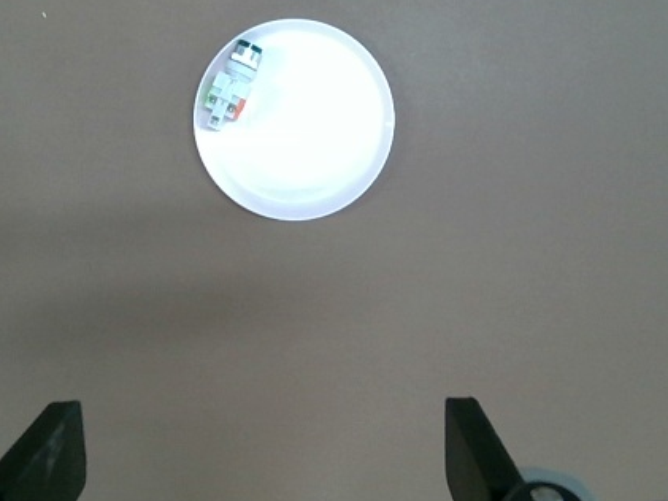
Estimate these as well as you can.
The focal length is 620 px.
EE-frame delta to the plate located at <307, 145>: right 0.02 m, up 0.05 m, forward 0.43 m
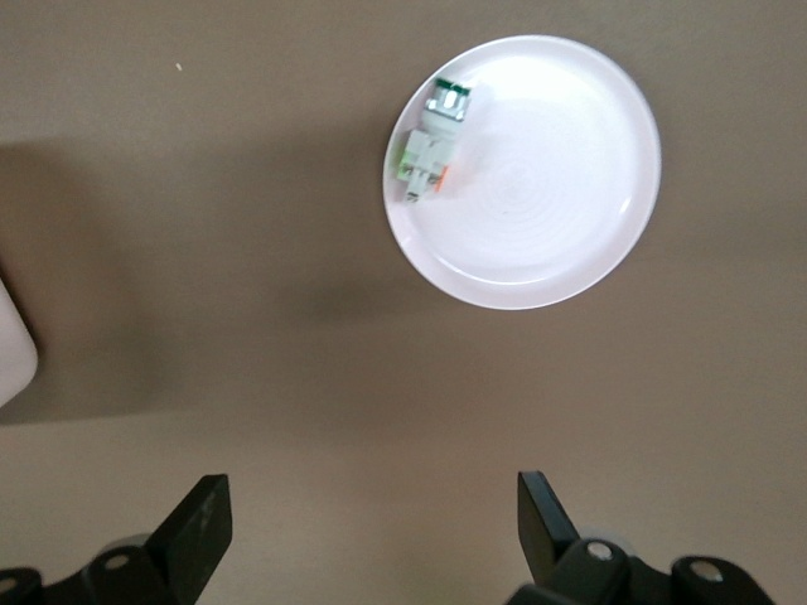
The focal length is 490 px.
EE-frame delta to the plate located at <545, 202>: right 0.11 m, up 0.11 m, forward 0.20 m
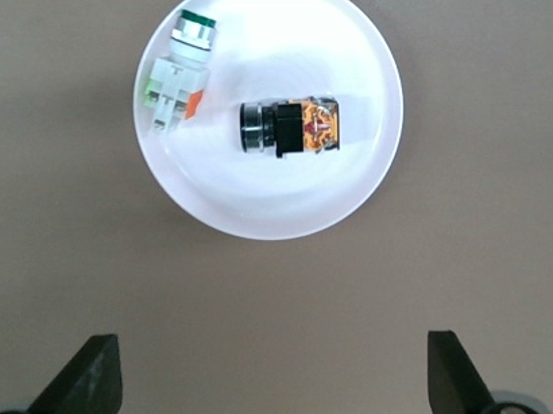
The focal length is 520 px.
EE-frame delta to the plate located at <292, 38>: right 0.00 m, up 0.11 m, forward 0.21 m
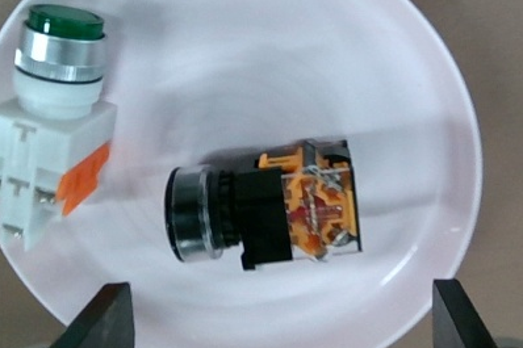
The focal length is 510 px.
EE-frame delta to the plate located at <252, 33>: left 0.01 m, up 0.08 m, forward 0.03 m
